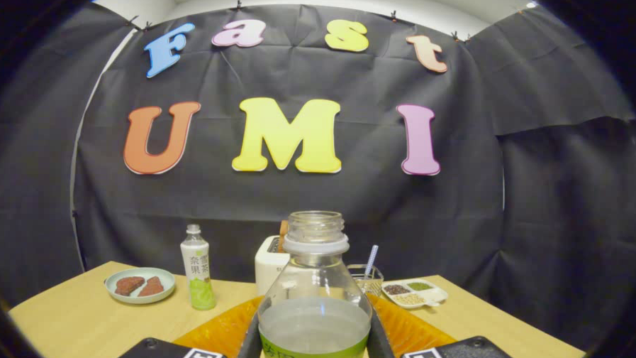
What's the camera depth reading for pixel (281, 87) in inches? A rough figure will do. Spell it out.
twenty-nine inches
What is the distance between the camera and pixel (364, 155) in inches? A rough figure will do. Spell it out.
twenty-nine inches
Estimate the true distance between pixel (459, 191) and pixel (411, 181). Answer in inches. A rough figure will do. Spell it out.
nine inches
